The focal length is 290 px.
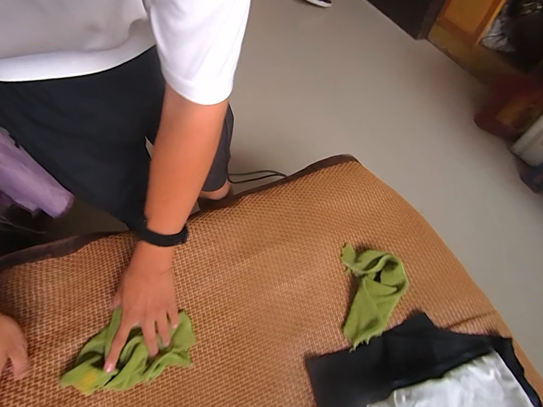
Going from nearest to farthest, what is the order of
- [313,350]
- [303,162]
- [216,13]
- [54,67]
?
[216,13], [54,67], [313,350], [303,162]

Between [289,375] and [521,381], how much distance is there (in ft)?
1.242

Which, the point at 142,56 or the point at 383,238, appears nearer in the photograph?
the point at 142,56

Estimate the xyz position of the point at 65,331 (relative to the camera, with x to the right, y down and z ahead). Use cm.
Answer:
(-35.2, 21.8, 49.1)

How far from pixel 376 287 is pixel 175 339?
1.219 feet

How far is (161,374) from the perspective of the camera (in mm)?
476

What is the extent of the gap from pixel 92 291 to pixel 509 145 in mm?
1877

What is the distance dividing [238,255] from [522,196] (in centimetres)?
153.9

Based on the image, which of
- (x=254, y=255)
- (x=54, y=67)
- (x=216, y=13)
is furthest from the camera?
(x=254, y=255)

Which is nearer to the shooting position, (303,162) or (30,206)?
(30,206)

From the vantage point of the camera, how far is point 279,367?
1.579ft

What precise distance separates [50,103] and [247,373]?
49.6 centimetres

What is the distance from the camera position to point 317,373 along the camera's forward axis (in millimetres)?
476

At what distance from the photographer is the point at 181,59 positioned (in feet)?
0.846

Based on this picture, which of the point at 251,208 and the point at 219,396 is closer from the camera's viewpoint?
the point at 219,396

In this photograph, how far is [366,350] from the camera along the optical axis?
1.657ft

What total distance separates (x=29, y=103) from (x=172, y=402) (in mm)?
482

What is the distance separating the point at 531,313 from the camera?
1.367 m

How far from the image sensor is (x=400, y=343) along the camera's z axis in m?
0.501

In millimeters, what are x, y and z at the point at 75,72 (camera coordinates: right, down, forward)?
(-261, -174, 383)

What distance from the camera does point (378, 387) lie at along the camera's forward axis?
461 millimetres

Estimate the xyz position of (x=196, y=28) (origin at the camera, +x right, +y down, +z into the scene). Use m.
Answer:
(-0.061, -0.143, 0.236)

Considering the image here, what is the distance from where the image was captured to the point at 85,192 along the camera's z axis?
0.465 metres
